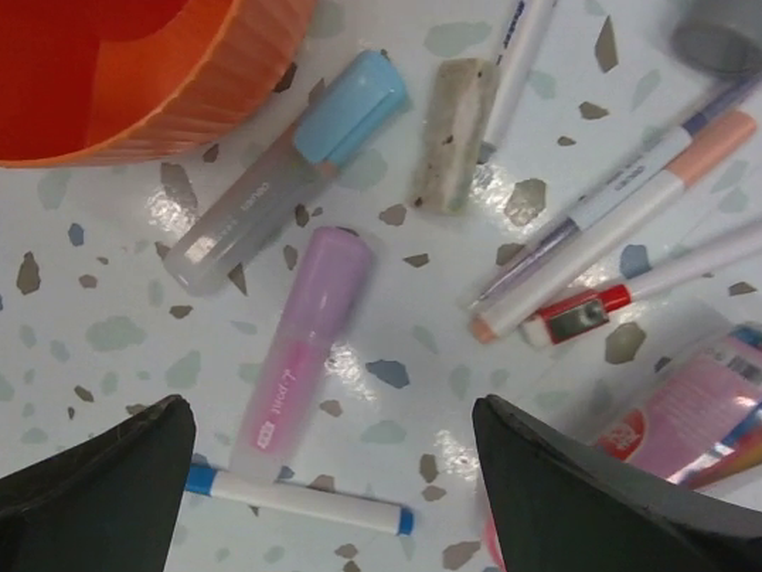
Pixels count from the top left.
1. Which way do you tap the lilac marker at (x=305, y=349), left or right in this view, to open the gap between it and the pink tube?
Left
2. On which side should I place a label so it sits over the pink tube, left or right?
Right
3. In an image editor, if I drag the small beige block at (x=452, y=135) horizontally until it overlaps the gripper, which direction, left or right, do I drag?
Left
